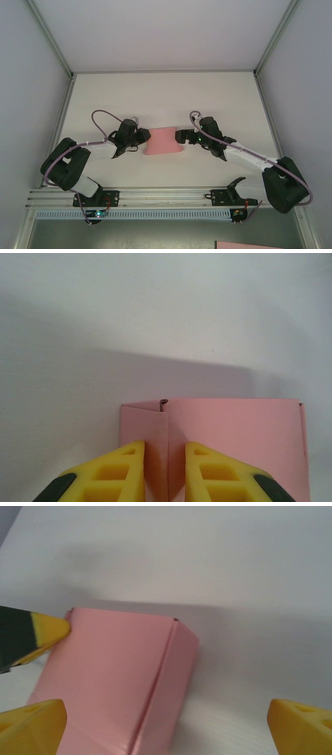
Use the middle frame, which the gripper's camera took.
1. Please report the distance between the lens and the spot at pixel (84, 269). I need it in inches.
~4.2 inches
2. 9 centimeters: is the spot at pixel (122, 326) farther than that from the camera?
Yes
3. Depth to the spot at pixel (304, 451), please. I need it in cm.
~17.1 centimeters
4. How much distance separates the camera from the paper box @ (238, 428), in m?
~0.121 meters
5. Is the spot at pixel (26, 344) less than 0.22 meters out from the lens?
Yes
